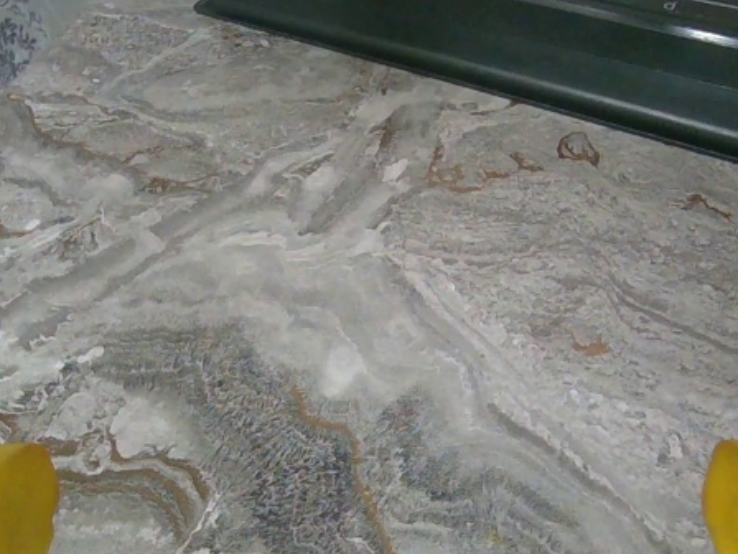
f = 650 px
Query: Would you say the spot at pixel (201,27) sits under 0.52 m away from the camera? Return a boolean.
Result: True
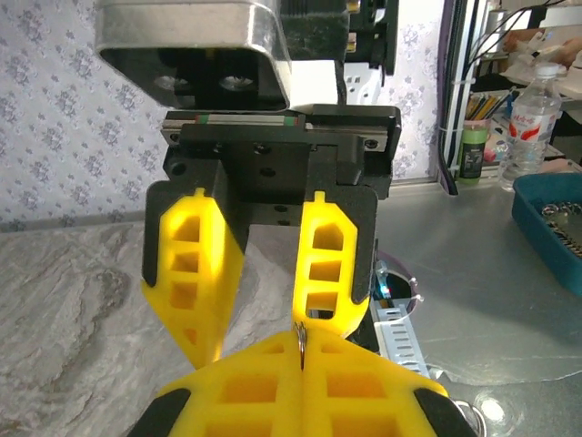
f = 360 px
Query: Would you say the spot at pixel (308,149) sits under 0.2 m away from the camera? Return a boolean.
Result: True
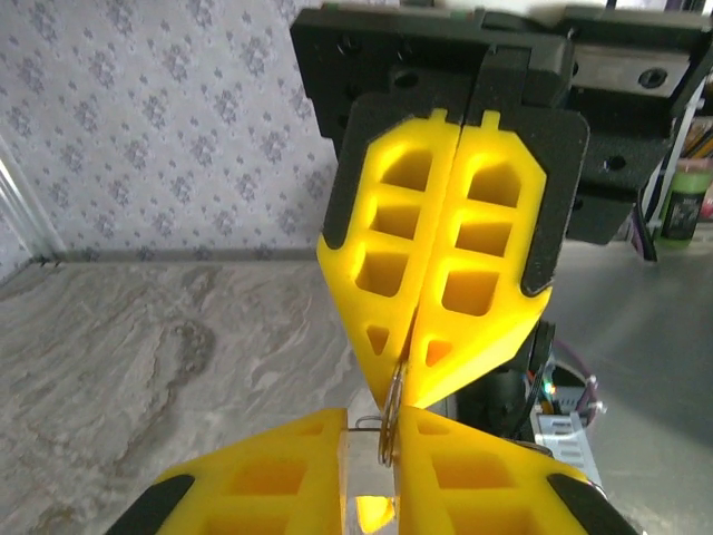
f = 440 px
Query: Would you say the spot at pixel (9,195) sits under 2 m away from the camera? Return a boolean.
Result: True
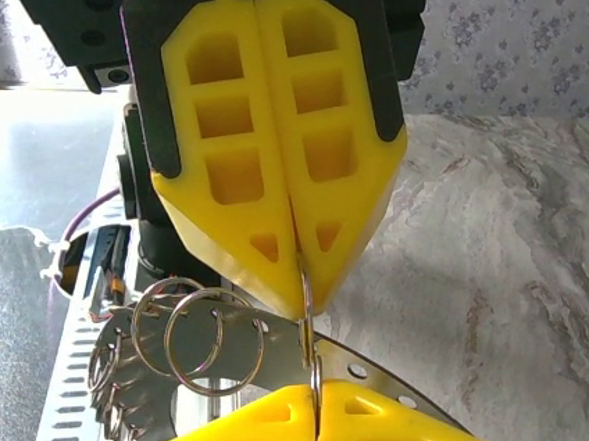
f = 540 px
Query: Would you say the spot at pixel (347,391) sits under 0.05 m away from the camera? Return a boolean.
Result: False
